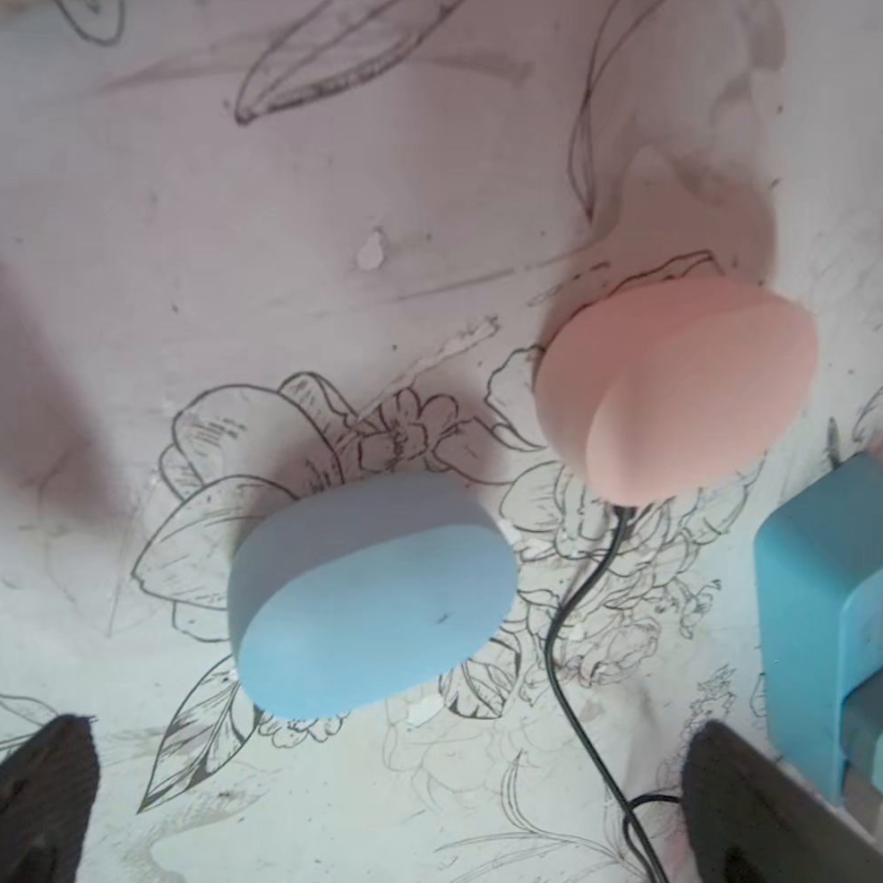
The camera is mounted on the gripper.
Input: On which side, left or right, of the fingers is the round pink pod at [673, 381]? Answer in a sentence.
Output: To reach the round pink pod at [673, 381], the hand has to go right.
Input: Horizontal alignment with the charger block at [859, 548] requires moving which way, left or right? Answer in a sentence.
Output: In this image, the charger block at [859, 548] sits on the gripper's right.
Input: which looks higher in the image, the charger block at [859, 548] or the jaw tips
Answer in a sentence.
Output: The charger block at [859, 548] is higher in the image.
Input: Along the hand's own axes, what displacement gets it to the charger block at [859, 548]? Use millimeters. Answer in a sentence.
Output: The fingertips will meet the charger block at [859, 548] after a gripper-frame move of 139 mm to the right, 26 mm down and 80 mm forward.
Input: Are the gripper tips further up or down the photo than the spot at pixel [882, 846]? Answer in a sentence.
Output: The gripper tips are further up in the photo.
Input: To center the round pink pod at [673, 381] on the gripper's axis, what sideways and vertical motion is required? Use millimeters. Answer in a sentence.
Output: The in-plane displacement from the gripper axis to the round pink pod at [673, 381] amounts to 55 mm to the right and 40 mm up.
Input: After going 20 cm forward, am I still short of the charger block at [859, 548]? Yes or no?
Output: No.
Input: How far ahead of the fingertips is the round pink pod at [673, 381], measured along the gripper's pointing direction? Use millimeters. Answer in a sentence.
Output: The gripper's remaining advance to be level with the round pink pod at [673, 381] is 45 mm.
